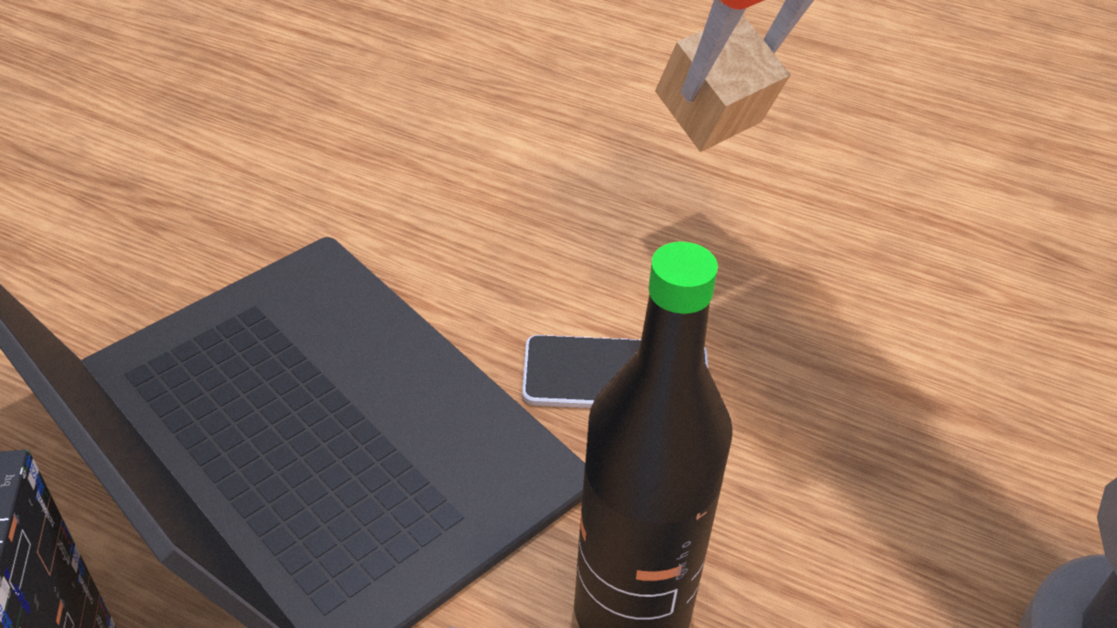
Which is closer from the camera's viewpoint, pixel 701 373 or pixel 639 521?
pixel 701 373

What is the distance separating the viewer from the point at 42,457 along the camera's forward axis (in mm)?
793

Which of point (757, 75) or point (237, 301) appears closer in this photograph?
point (757, 75)

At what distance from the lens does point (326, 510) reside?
75.4 centimetres

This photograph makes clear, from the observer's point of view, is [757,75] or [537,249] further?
[537,249]

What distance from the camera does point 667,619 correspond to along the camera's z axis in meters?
0.67

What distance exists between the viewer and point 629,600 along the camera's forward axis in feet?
2.13

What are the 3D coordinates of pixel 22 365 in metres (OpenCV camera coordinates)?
(-0.276, 0.026, 0.579)

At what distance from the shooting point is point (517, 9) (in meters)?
1.24

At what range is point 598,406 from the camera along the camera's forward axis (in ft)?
1.92

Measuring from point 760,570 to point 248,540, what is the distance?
0.34 meters

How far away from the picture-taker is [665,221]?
99.4cm

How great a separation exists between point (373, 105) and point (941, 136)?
55.6cm

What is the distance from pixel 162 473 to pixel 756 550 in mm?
391

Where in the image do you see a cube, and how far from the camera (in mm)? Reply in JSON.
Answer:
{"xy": [724, 87], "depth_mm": 820}

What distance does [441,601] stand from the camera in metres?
0.72

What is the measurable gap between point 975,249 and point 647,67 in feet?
1.26

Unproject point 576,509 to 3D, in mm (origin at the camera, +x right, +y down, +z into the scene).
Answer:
(12, 135, 776)
